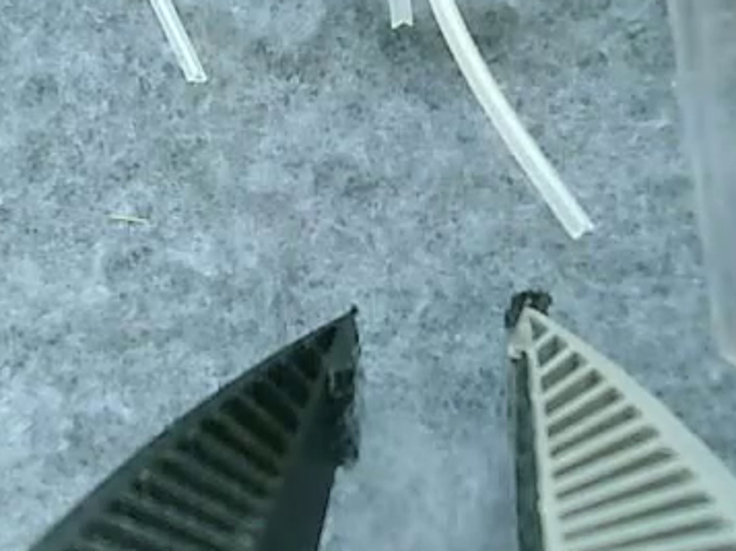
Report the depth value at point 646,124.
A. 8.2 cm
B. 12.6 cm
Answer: B
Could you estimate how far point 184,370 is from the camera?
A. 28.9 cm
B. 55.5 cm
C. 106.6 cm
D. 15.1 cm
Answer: D
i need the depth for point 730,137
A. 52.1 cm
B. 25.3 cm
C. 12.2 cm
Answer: C
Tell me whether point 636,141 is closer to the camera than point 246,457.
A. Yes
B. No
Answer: B
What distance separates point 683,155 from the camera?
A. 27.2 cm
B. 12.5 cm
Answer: B
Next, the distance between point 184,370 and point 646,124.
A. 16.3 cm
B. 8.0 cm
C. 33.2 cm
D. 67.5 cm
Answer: B
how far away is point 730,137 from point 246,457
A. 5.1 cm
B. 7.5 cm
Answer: B
